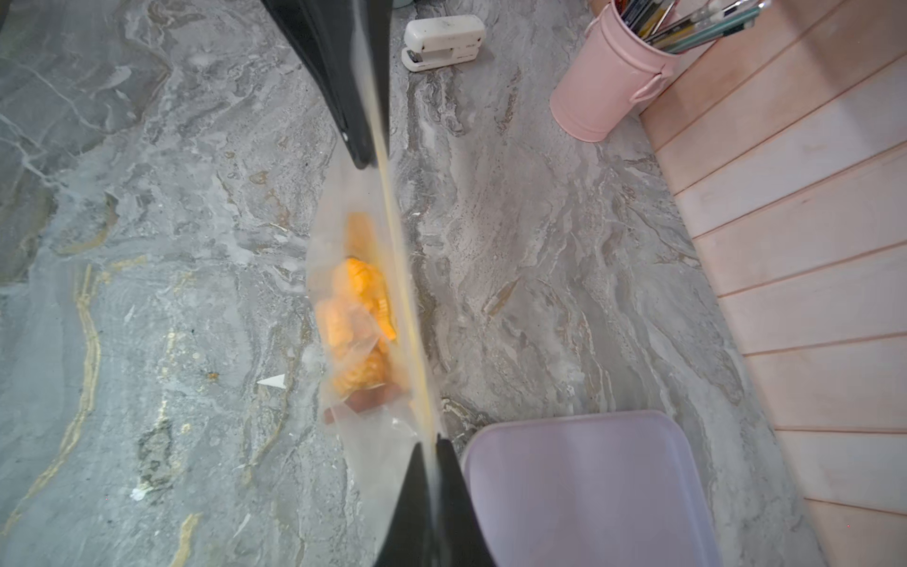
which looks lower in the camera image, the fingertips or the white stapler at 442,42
the fingertips
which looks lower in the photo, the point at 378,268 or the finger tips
the finger tips
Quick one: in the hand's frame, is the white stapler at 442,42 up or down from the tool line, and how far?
15.4 centimetres up
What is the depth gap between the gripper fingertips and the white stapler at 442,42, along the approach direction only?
approx. 38.4 centimetres
